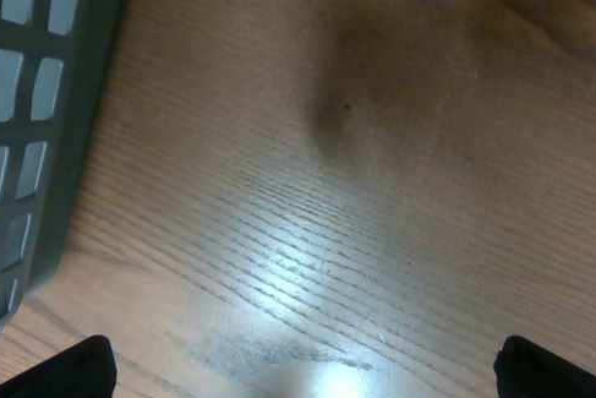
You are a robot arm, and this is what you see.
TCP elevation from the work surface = 0.120 metres.
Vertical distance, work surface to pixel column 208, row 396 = 0.000 metres.
